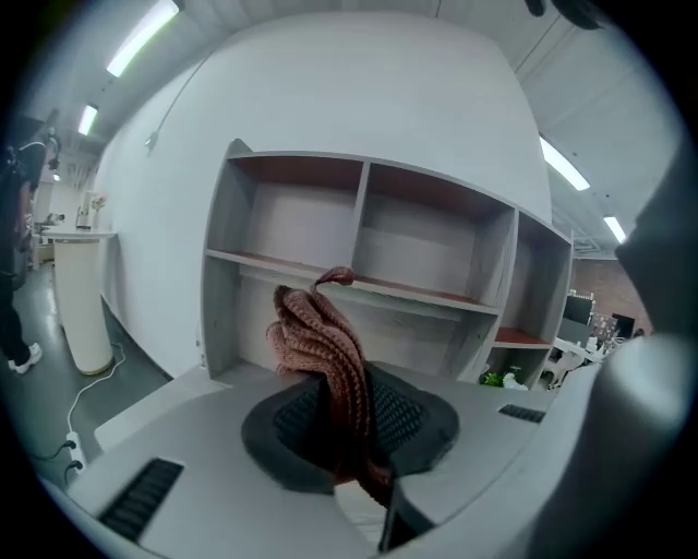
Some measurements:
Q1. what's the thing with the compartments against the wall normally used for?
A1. it's a shelf unit, normally used for storing or displaying things.

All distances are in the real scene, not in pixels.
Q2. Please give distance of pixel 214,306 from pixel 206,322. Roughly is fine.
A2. Approximately 44mm.

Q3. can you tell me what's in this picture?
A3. a gripper is holding up a bunched brown textured cloth in front of an empty grey shelf unit in a white-walled indoor space.

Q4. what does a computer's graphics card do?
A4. it handles the work of drawing images and video for the screen.

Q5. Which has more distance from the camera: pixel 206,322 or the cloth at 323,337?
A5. Pixel 206,322.

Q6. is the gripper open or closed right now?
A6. closed on something

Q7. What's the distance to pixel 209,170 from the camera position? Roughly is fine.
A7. Approximately 400mm.

